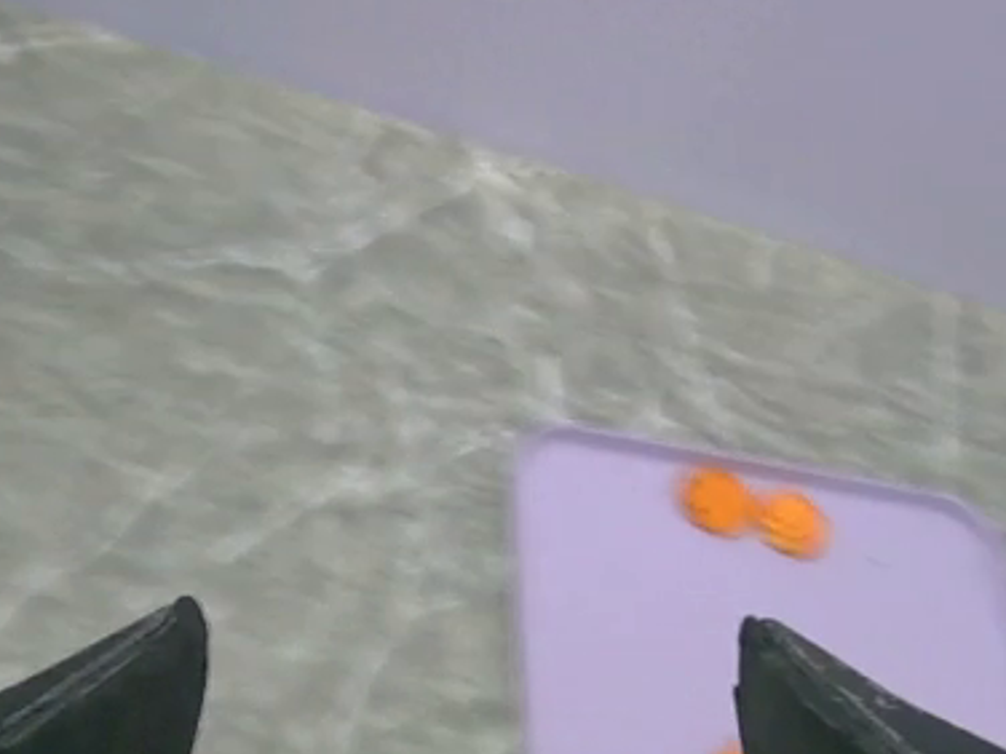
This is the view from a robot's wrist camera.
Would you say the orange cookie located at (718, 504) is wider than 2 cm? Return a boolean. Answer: true
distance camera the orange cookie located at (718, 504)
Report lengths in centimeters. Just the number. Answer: 56.0
